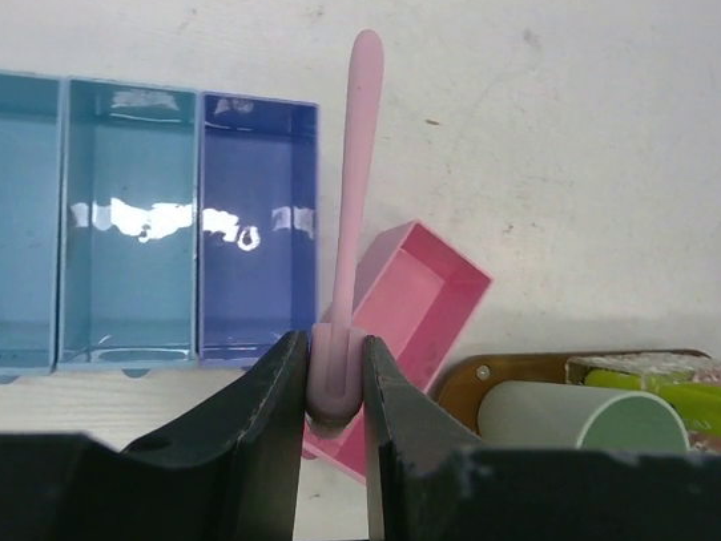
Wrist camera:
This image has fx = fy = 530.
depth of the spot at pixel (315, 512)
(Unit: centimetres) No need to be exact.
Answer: 40
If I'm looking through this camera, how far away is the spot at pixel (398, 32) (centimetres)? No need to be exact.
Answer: 44
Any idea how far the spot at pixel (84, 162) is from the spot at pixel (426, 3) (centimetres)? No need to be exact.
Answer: 30
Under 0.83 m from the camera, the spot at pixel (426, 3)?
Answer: Yes.
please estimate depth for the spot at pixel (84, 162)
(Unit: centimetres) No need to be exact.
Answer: 33
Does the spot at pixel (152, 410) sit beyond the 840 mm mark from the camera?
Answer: No.
